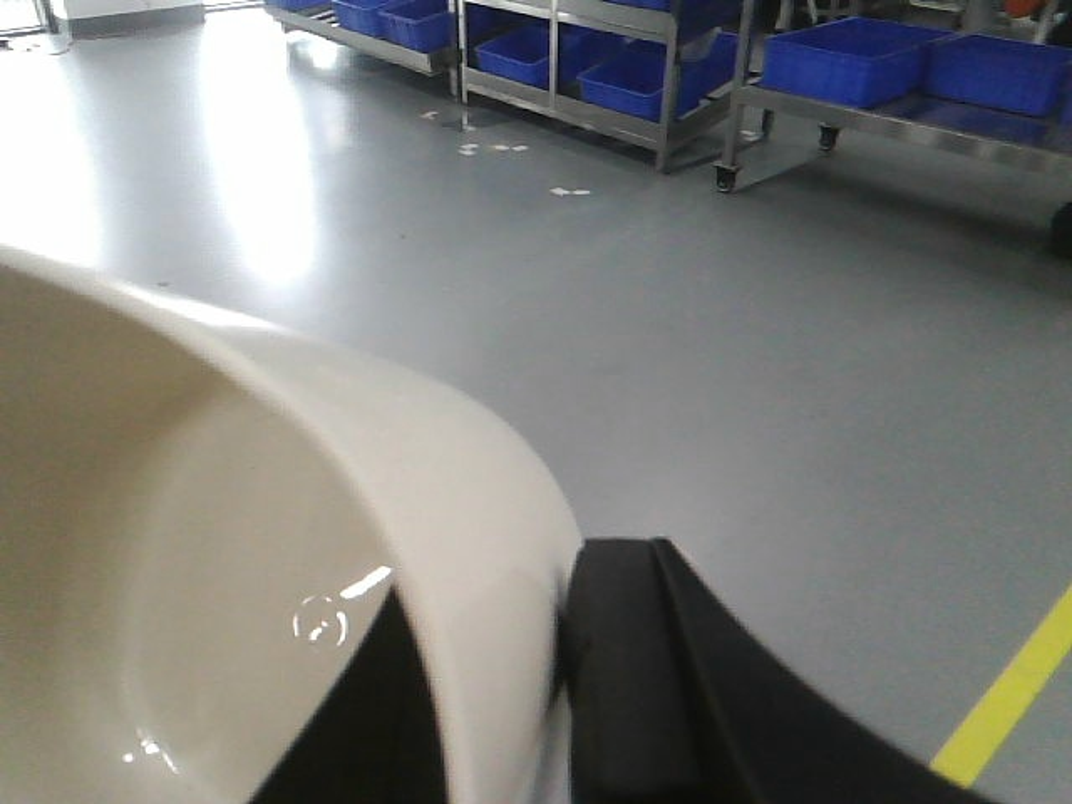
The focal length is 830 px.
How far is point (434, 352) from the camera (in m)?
2.103
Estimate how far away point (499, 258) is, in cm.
256.8
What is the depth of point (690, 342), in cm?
213.7
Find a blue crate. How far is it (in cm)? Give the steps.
Position in the image: (858, 62)
Opposite edges: (768, 50), (924, 71)
Apparent span = √((924 − 768)² + (71 − 50)²) = 157 px
Actual span ≈ 50.8 cm
Depth = focal length × actual span ÷ apparent span = 830 × 50.8 ÷ 157 = 268.6 cm
